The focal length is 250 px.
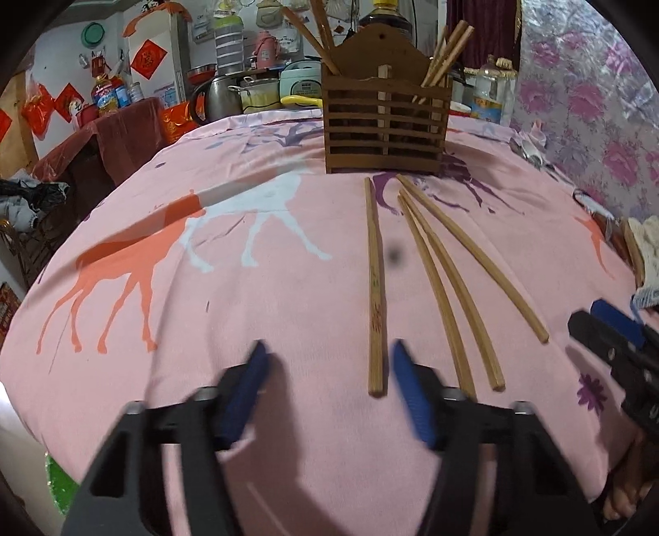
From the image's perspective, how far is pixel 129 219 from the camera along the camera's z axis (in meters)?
0.230

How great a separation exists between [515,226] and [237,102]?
39.88 inches

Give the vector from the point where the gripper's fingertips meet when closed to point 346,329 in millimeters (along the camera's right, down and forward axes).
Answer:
(9, -8, 4)

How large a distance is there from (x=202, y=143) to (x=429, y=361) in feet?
1.859

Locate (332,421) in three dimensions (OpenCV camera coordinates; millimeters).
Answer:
(1, 62, 100)

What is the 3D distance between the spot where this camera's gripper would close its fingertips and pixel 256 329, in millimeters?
42

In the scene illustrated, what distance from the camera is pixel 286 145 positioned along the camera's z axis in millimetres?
348

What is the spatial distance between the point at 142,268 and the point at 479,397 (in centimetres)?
25.5

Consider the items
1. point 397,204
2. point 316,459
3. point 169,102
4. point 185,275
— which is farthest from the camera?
point 169,102

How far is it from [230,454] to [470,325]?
0.144m

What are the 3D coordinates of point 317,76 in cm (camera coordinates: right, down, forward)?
(-4.7, -72.2, 68.0)

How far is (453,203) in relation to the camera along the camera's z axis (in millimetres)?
228

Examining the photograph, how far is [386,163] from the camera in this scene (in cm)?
27.0

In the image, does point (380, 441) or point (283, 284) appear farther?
point (283, 284)

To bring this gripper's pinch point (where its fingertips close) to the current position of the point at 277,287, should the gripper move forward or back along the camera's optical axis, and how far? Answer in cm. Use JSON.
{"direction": "forward", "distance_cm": 2.5}

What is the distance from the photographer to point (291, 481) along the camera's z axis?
8.0 centimetres

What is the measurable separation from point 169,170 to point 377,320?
41.3cm

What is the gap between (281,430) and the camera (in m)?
0.096

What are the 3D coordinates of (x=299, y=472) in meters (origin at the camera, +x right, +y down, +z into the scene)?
(-0.013, 0.080, 0.083)

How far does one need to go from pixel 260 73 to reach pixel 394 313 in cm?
221.8

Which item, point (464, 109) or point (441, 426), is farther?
point (464, 109)

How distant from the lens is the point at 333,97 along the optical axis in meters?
0.216

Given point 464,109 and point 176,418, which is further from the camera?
point 464,109

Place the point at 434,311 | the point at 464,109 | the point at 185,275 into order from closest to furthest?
the point at 434,311 < the point at 185,275 < the point at 464,109

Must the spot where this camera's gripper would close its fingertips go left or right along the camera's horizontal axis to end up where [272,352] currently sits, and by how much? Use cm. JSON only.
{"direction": "left", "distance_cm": 3.0}

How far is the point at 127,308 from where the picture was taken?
0.466 feet

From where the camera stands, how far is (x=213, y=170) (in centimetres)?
30.3
